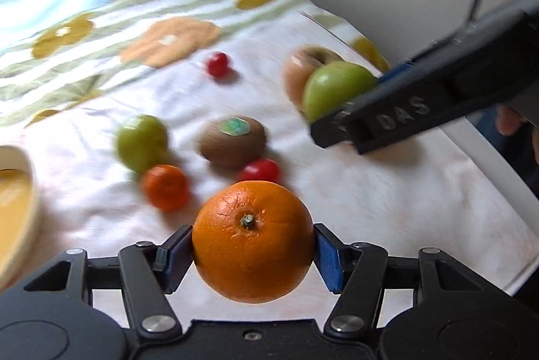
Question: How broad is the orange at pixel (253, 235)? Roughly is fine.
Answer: 5 centimeters

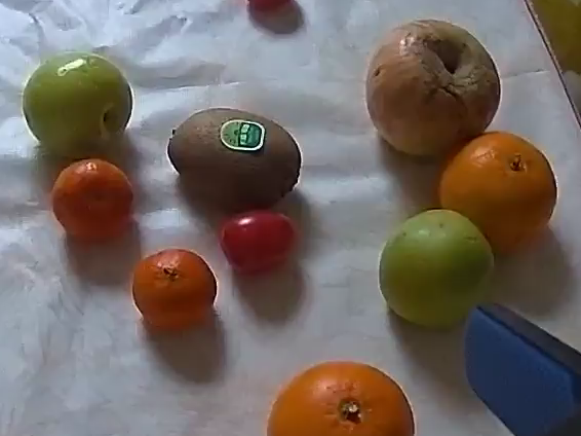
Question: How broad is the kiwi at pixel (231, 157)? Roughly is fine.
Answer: 7 centimeters

